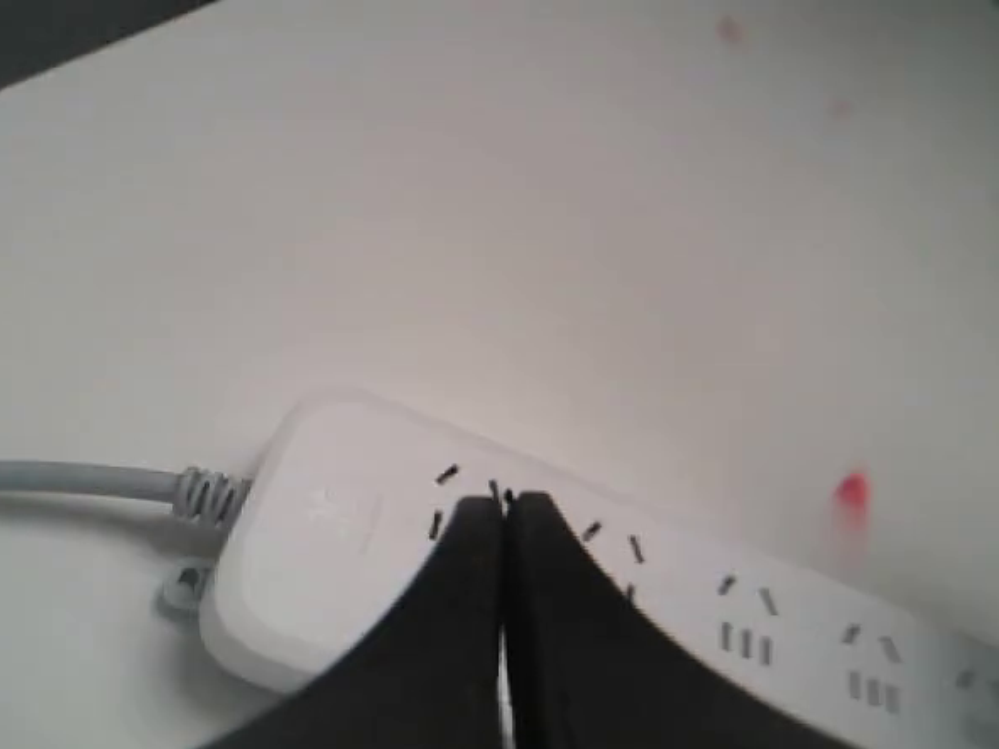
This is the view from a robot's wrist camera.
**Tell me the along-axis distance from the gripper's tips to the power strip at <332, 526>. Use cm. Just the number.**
8.2

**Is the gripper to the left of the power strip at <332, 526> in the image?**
No

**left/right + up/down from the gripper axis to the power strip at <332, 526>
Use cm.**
4.3 left / 3.9 down

